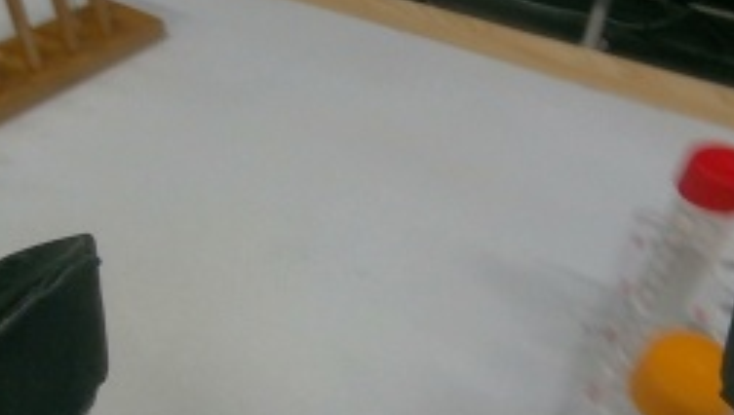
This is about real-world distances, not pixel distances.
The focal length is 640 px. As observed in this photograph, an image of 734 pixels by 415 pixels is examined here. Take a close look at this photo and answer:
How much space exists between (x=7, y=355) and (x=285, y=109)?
14.24 inches

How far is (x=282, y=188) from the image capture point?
355 millimetres

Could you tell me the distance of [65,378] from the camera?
7.4 centimetres

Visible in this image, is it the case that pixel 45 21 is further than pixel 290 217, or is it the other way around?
pixel 45 21

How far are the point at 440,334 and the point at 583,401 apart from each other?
6.5 cm

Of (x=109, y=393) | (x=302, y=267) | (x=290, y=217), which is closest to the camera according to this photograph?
(x=109, y=393)

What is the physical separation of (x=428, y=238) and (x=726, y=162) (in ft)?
0.56

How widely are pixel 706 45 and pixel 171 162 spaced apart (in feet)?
6.18

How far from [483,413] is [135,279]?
17.1 cm

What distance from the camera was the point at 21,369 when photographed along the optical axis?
0.07 m

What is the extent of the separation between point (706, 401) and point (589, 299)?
0.595 feet

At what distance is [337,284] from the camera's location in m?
0.30

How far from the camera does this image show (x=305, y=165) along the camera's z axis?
1.223 ft

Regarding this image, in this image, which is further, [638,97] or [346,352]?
[638,97]

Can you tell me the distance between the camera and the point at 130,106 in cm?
40.9

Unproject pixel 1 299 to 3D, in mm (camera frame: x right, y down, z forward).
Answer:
(-39, 10, 66)

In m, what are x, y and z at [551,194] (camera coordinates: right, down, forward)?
(0.104, -0.007, 0.364)

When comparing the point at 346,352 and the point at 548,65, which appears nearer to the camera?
the point at 346,352

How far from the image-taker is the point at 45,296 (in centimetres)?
7.0

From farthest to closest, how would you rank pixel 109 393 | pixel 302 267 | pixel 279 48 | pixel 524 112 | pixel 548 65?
pixel 548 65
pixel 279 48
pixel 524 112
pixel 302 267
pixel 109 393

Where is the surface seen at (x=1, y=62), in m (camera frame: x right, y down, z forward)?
(-0.241, -0.096, 0.413)

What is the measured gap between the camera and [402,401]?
258mm

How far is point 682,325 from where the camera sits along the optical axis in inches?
8.29
